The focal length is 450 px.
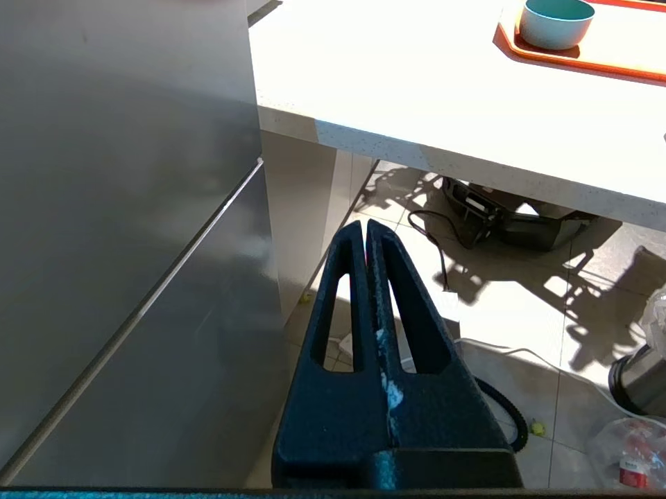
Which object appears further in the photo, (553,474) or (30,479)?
(553,474)

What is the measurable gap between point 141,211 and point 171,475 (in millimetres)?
409

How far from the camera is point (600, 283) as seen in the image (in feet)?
4.758

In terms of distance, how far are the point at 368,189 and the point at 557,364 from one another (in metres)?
0.869

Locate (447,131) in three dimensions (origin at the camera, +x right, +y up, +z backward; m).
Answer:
(0.148, 0.154, -0.590)

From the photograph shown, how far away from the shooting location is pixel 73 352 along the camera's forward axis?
0.375m

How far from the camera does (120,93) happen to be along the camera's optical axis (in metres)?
0.346

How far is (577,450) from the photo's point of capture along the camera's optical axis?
1.109 metres

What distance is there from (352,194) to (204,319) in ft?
3.324

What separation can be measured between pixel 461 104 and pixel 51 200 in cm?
51.9

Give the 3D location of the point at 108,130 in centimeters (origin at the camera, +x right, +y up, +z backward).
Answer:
(-17.2, 9.1, -34.3)

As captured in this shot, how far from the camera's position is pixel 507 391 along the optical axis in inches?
47.52

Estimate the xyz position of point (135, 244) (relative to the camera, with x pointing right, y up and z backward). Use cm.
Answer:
(-18.1, 0.5, -41.3)

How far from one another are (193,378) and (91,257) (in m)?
0.287

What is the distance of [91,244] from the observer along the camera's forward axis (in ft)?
1.186

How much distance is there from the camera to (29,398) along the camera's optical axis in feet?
1.126

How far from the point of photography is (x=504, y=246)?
5.081 feet

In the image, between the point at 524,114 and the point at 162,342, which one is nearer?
the point at 162,342

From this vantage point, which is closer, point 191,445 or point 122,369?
point 122,369

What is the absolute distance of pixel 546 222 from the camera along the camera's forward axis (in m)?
1.371

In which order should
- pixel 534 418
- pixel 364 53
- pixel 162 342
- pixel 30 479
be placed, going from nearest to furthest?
pixel 30 479
pixel 162 342
pixel 364 53
pixel 534 418

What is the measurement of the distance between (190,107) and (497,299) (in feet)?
3.924

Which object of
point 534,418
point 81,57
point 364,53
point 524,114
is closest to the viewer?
point 81,57
